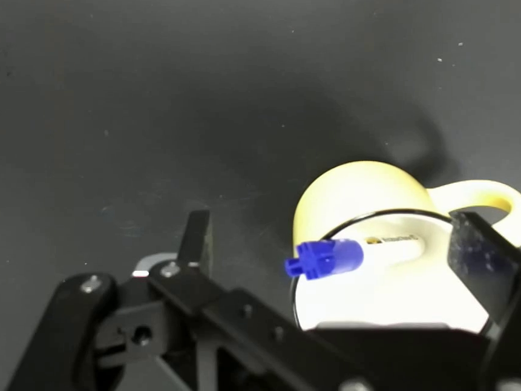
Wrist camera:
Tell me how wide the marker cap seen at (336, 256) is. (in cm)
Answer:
1.4
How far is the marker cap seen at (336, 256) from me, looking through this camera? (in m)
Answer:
0.181
